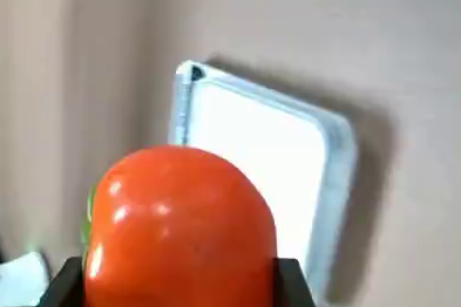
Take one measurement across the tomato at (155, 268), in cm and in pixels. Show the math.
Actual size: about 5.5 cm
Edges: (83, 268), (273, 268)
Size in pixels = 273 - 83 = 190 px
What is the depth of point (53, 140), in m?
0.816
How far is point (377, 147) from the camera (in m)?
0.281
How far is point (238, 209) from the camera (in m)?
0.129
